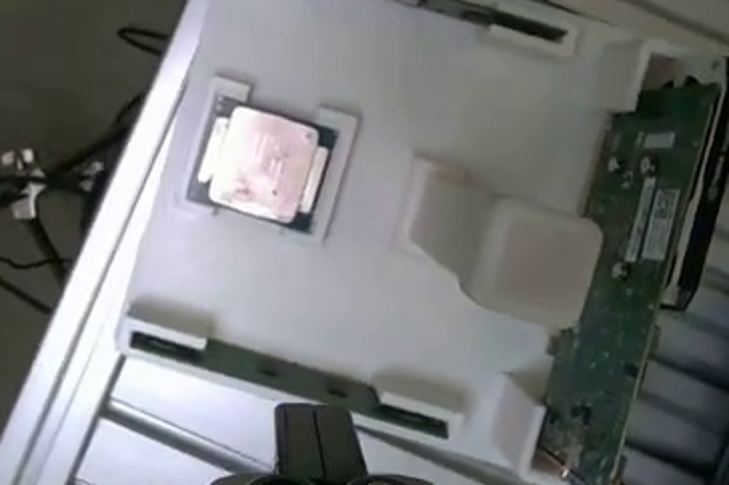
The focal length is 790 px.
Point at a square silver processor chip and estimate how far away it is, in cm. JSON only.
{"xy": [263, 163], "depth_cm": 33.0}
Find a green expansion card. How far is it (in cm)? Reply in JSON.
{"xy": [653, 143], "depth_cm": 29.2}
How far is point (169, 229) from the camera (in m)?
0.345
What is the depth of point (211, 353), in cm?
33.0
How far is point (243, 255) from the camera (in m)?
0.343
